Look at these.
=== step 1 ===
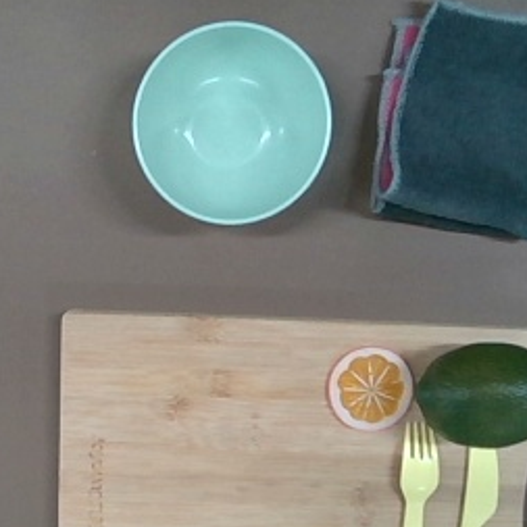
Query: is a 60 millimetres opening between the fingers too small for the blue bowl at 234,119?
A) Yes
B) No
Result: A
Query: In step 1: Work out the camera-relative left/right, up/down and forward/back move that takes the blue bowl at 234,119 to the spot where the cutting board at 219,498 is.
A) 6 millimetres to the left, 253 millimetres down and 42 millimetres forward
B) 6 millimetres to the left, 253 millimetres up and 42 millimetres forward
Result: A
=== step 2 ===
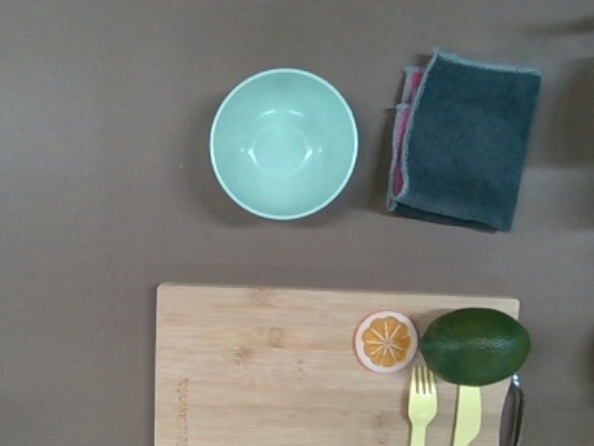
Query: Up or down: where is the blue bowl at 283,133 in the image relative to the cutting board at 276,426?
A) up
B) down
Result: A
